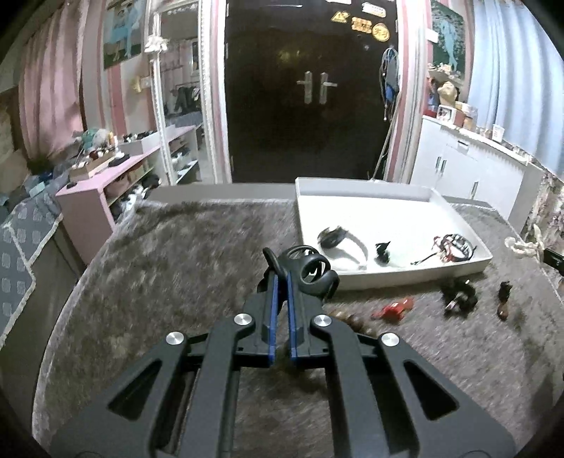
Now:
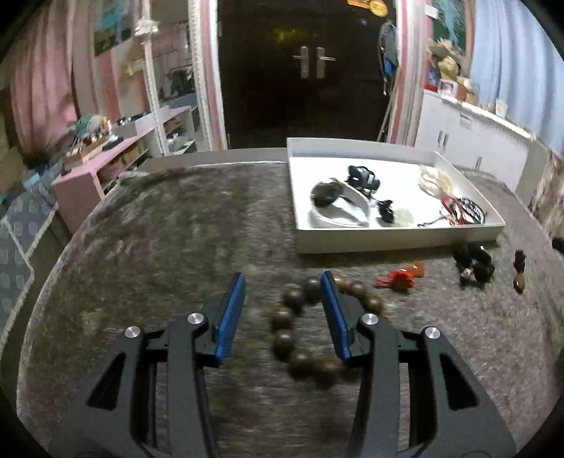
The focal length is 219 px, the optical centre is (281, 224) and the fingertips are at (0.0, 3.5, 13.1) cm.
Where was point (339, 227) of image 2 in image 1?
[342, 270]
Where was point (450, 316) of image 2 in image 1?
[434, 342]
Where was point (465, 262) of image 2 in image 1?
[451, 294]
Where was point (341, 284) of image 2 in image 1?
[341, 318]
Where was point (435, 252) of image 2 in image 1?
[424, 288]
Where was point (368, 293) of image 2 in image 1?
[364, 325]
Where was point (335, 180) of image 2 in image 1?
[339, 227]
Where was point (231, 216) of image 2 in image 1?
[248, 255]
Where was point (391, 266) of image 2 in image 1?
[385, 301]
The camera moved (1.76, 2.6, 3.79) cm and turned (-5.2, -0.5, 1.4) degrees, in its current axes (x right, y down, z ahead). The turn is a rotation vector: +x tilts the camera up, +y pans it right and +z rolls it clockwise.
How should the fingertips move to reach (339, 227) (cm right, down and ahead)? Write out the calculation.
In image 1: (342, 270)
Lens distortion: too large to triangulate
Estimated depth ≈ 22.0 cm
Right of the camera ≈ 6.0 cm
Down from the camera ≈ 0.3 cm
Offset = (right, down, depth) - fingertips = (6.0, 0.3, 22.0) - (0.0, 3.5, 13.1) = (6.0, -3.2, 8.9) cm
Would the fingertips close on that exact spot? no
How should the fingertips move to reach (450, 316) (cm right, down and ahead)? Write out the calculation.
In image 1: (434, 342)
Lens distortion: too large to triangulate
Estimated depth ≈ 14.9 cm
Right of the camera ≈ 16.3 cm
Down from the camera ≈ 8.9 cm
Offset = (right, down, depth) - fingertips = (16.3, 8.9, 14.9) - (0.0, 3.5, 13.1) = (16.3, 5.4, 1.8) cm
Would the fingertips close on that exact spot? no
